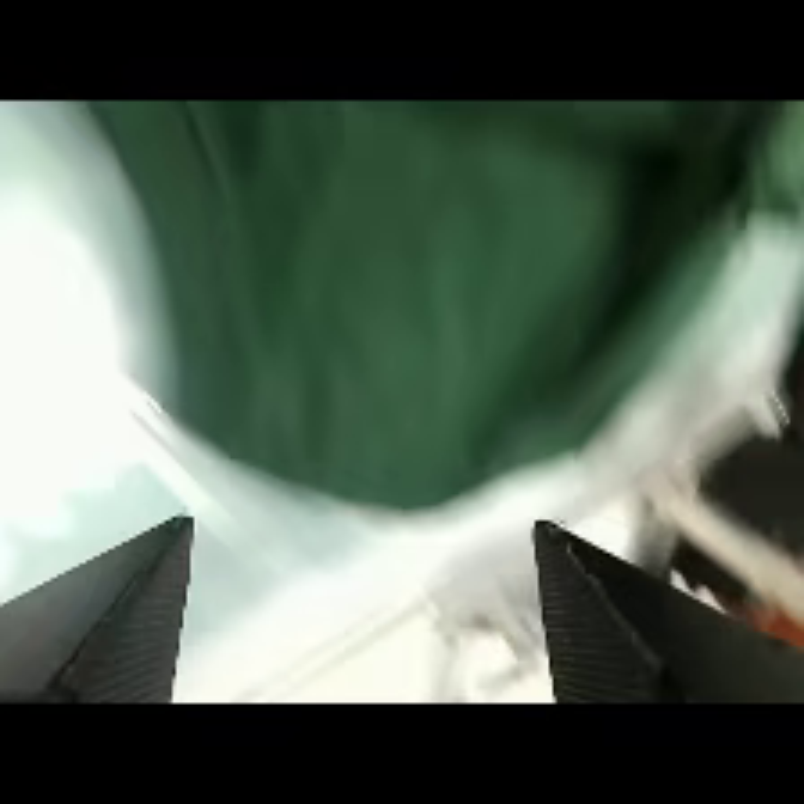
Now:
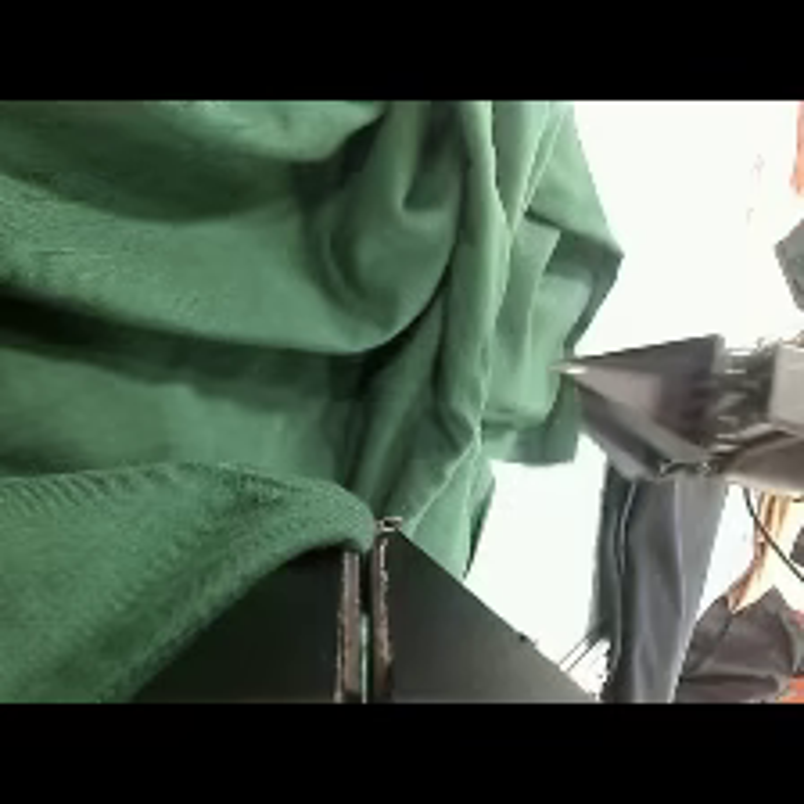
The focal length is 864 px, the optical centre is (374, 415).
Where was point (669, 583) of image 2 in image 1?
out of view
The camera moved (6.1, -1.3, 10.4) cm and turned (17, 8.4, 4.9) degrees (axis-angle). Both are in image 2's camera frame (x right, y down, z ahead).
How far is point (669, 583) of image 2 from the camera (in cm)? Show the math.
Match in image 1: out of view, so can't triangulate
Depth ≈ 68.0 cm
